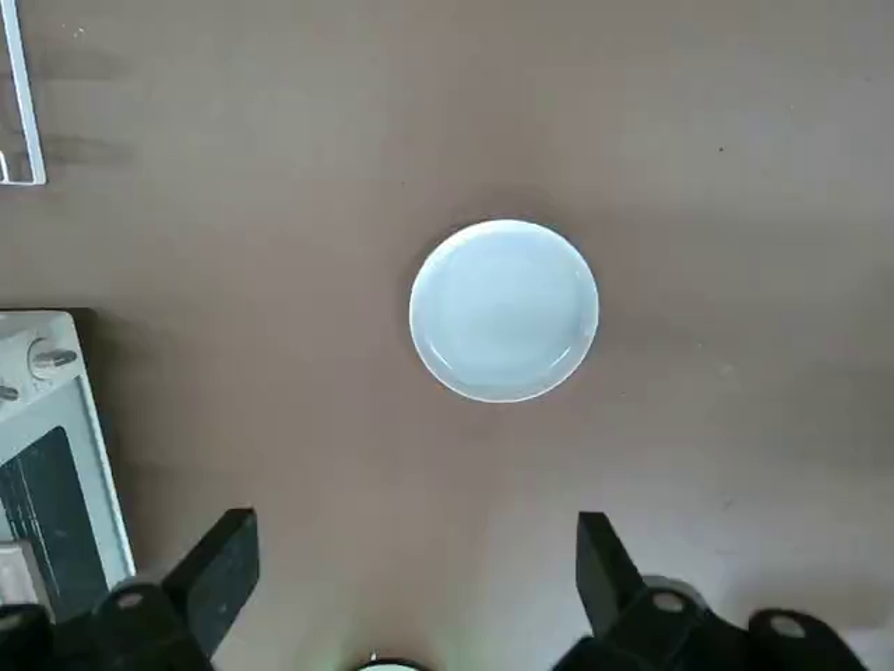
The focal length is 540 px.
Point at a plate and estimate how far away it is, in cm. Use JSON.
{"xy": [504, 297], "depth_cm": 54.3}
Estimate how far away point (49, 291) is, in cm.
53.9
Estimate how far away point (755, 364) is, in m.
0.577
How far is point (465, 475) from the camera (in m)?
0.614
